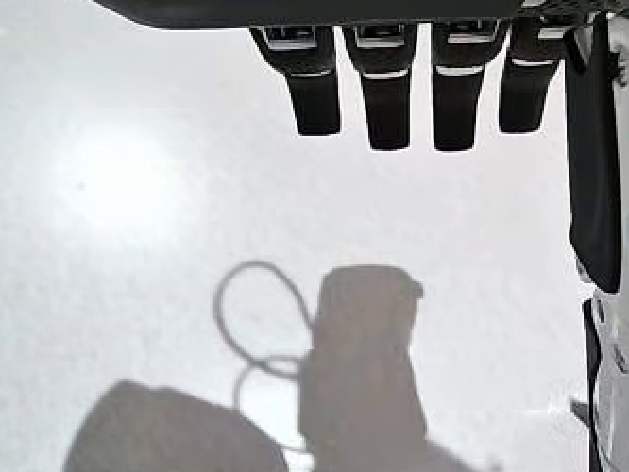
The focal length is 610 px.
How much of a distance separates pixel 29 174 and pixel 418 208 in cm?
38.3

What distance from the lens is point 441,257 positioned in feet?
2.00

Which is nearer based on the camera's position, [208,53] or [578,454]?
[578,454]

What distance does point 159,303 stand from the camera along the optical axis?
0.59 m

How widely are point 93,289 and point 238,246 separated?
0.13 metres

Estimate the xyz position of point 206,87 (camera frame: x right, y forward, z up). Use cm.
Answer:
(-11.4, 68.6, 16.3)

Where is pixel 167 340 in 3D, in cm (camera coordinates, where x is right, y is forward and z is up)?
(-12.6, 58.2, -9.1)

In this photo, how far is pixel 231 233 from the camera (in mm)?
619

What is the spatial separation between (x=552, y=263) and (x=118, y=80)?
50.0 cm

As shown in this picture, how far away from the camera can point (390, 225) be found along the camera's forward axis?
62.4cm

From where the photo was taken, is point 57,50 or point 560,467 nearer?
point 560,467

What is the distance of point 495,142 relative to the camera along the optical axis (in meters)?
0.66

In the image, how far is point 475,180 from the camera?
64.4 centimetres

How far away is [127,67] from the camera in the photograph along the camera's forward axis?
695 millimetres

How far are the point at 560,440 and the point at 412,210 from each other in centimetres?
25.9

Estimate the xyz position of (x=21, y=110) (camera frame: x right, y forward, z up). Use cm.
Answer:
(-29.2, 67.5, 13.0)

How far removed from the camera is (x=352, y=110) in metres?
0.68

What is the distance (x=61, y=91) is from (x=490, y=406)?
53.7cm

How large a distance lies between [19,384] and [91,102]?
283 mm

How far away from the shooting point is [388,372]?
0.57 meters
